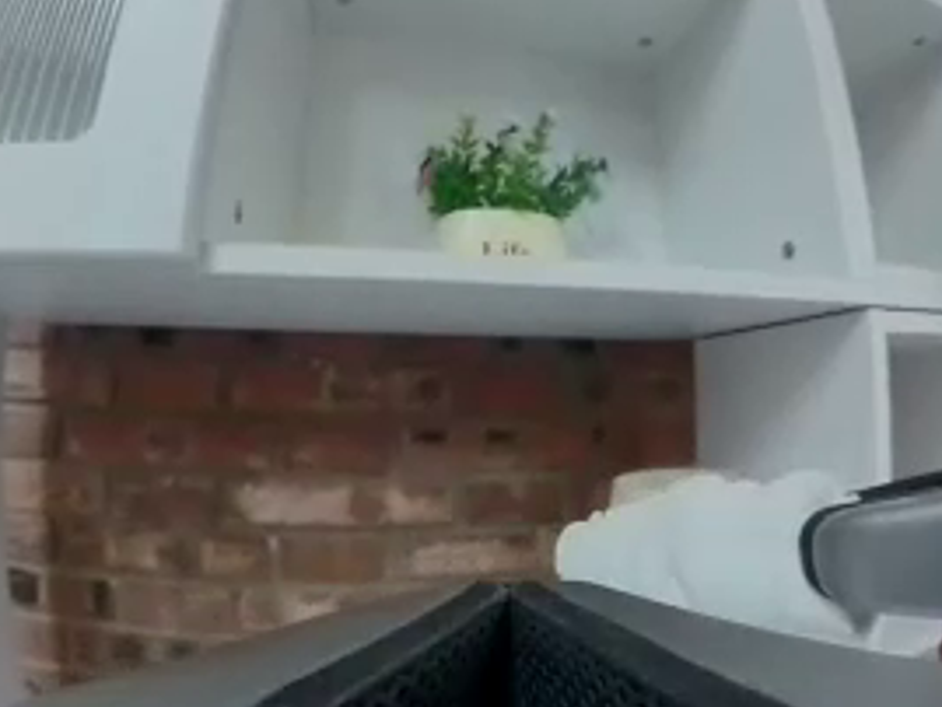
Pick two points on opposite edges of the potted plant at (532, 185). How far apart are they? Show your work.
Physical size ≈ 16.3 cm
Endpoints: (421, 185), (600, 185)
Size in pixels = 600 - 421 = 179 px
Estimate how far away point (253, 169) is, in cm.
31.6
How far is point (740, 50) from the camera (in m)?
0.42
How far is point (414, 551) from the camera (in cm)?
52.2
